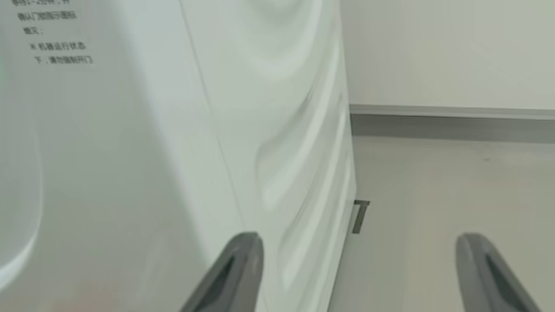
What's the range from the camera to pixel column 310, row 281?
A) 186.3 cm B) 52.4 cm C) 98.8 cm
B)
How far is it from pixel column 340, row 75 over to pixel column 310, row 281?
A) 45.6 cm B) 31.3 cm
B)
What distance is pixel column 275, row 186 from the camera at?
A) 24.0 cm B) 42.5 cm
B)
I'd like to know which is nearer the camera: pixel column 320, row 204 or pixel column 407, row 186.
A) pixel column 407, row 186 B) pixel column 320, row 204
B)
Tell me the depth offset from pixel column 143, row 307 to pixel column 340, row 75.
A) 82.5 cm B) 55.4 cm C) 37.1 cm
C)
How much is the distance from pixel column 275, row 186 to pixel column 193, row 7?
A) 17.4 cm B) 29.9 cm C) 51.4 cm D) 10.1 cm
A)
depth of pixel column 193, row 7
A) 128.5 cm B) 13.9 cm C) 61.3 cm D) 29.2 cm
D)
